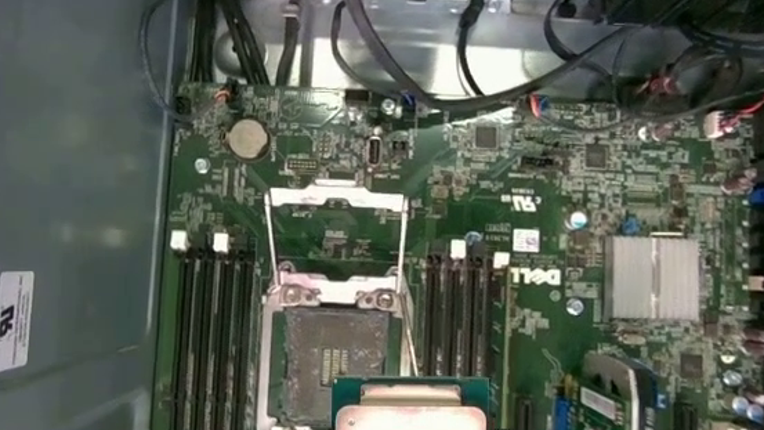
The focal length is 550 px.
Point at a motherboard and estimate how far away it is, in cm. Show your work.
Pixel: (358, 232)
Opposite edges: (162, 290), (746, 331)
Size in pixels = √((746 - 162)² + (331 - 290)²) = 585 px
Physical size ≈ 30.0 cm
Distance from the camera = focal length · physical size / size in pixels = 550 · 30.0 / 585 = 28.2 cm
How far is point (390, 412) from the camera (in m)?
0.151
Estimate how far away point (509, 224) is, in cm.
28.3
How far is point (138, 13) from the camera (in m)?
0.244
